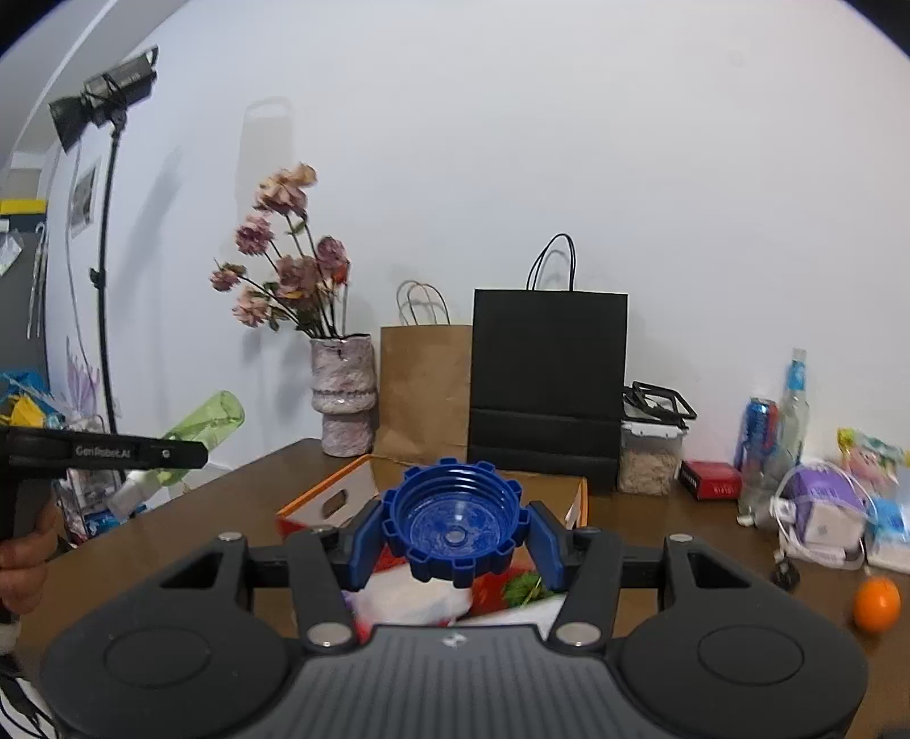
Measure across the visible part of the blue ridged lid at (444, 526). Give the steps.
Physical span ≈ 4.3 cm
Endpoints: (386, 542), (522, 506)
Span in pixels = √((522 - 386)² + (542 - 506)²) = 141 px
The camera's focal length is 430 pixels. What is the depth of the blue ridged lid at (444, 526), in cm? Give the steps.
Depth = focal length × physical span / span in pixels = 430 × 4.3 / 141 = 13.1 cm
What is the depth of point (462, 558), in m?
0.116
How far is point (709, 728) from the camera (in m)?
0.032
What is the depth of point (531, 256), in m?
0.724
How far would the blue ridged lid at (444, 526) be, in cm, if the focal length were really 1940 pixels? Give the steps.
Depth = focal length × physical span / span in pixels = 1940 × 4.3 / 141 = 59.2 cm
